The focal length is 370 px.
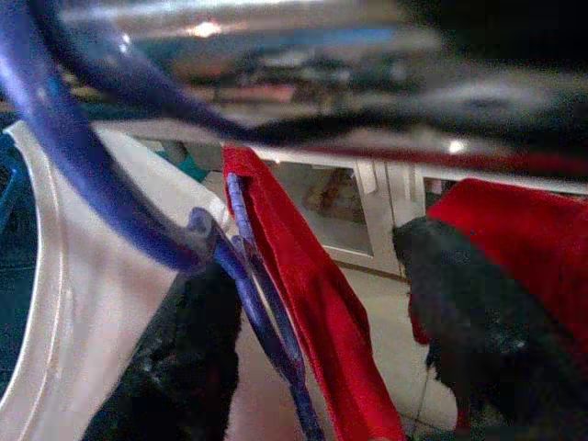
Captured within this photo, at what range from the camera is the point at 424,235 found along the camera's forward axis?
90mm

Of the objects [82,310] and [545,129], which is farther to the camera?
[82,310]

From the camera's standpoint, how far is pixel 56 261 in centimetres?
26.1

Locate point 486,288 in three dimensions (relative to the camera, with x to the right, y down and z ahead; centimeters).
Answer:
(3.4, 1.3, 6.6)

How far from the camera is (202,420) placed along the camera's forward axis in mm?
64

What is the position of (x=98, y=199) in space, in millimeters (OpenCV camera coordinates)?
(-33, -3, 62)

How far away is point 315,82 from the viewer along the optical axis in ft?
0.197

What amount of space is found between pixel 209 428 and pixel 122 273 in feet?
0.835

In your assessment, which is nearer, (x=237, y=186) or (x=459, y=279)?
(x=459, y=279)

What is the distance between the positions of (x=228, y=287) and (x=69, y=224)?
0.244 metres

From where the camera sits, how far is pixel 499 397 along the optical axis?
5.9cm

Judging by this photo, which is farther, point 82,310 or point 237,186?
point 82,310

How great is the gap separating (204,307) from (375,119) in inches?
1.89

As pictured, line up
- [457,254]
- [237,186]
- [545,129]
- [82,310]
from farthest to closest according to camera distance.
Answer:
1. [82,310]
2. [237,186]
3. [457,254]
4. [545,129]

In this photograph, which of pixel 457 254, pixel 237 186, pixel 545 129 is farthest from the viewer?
pixel 237 186

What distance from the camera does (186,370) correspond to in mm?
63

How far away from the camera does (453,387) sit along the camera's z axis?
0.071 metres

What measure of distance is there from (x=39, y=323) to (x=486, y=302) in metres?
0.267

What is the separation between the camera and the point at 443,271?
76 millimetres

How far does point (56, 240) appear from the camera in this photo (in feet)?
0.876

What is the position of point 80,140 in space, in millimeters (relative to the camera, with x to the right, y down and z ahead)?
(-35, -13, 61)

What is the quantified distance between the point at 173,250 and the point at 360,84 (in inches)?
1.73

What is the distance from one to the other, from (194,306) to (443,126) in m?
0.056
